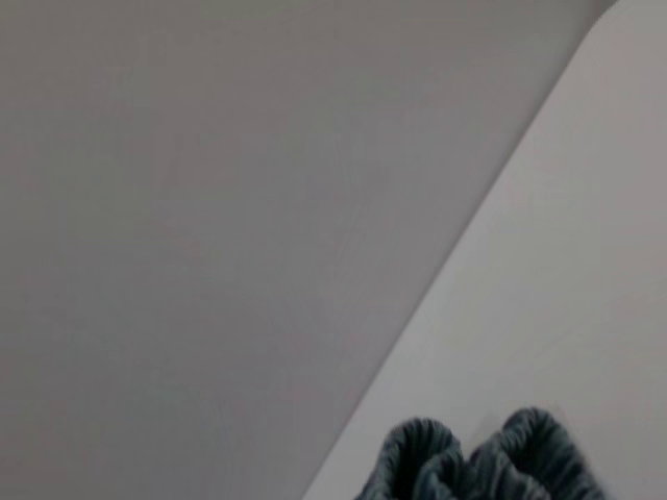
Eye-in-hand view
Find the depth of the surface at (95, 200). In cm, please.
The depth is 33.1 cm.

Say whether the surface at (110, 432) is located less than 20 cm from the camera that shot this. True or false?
False.

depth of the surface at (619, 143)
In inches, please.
12.2 in or so.

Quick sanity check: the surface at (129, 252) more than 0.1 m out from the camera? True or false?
True.

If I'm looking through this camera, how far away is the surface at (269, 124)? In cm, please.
The camera is 34.6 cm from the surface at (269, 124).

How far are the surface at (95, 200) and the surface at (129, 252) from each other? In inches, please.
It comes to 1.3 in.

